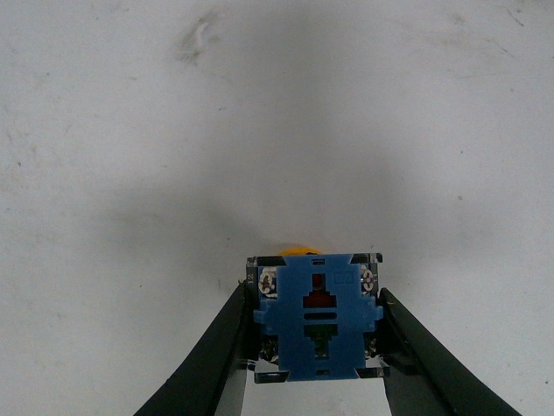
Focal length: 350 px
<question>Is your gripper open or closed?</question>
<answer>Closed around an object</answer>
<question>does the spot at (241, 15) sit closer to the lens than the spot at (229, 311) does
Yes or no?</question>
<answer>No</answer>
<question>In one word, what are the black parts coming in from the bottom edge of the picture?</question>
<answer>Gripper</answer>
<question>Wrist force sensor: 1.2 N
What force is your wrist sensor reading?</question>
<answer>My wrist sensor is reading 1.2 N.</answer>
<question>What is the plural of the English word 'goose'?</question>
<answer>The plural of 'goose' is 'geese'.</answer>
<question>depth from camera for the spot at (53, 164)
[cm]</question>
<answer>17.0 cm</answer>
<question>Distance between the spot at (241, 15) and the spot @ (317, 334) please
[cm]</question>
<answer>16.5 cm</answer>
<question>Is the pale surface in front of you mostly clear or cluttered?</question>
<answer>Mostly clear</answer>
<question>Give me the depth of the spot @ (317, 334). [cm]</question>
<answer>8.4 cm</answer>
